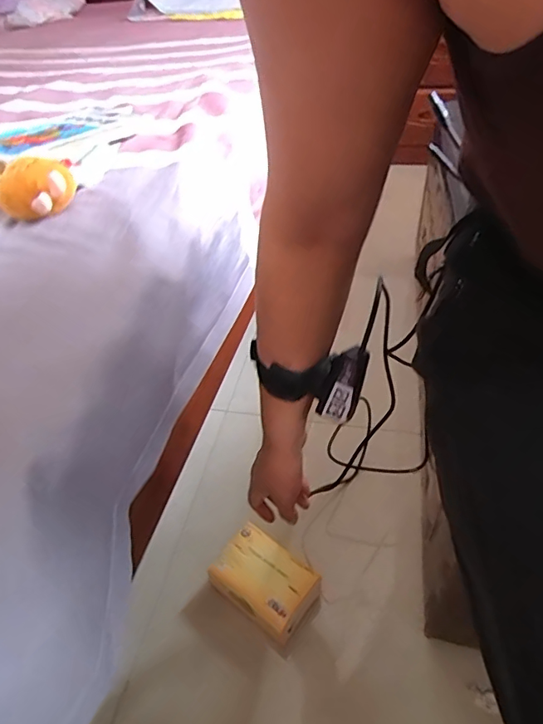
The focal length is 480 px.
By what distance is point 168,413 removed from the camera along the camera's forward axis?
41.1 cm

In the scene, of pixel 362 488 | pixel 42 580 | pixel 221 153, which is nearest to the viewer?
pixel 42 580

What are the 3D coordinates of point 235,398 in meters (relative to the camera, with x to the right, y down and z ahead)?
(-0.070, 0.070, 0.942)

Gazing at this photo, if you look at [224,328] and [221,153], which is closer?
[224,328]

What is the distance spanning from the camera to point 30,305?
1.150 feet

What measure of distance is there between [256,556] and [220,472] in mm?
212

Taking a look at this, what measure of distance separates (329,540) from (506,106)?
801mm

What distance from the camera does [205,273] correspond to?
477 mm

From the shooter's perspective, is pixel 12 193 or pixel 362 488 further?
pixel 362 488

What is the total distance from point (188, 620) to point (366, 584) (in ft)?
2.02

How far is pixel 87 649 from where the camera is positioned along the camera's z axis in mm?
259

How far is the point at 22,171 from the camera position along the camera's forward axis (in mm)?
435

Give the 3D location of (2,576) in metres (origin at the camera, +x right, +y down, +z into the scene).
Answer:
(-0.126, 0.100, 0.225)

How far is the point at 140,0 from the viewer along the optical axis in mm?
1544

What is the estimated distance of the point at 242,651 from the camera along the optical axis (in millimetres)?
690

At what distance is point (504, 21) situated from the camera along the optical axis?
166 millimetres

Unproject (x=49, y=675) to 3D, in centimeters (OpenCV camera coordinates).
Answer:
(-10.9, 15.3, 23.6)

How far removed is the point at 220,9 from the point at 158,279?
148.8cm

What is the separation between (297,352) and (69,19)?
1860 millimetres

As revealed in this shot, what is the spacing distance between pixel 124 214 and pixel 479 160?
0.995 ft

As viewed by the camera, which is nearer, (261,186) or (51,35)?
(261,186)

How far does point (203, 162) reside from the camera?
1.903 feet

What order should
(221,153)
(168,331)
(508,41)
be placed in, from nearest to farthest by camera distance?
1. (508,41)
2. (168,331)
3. (221,153)
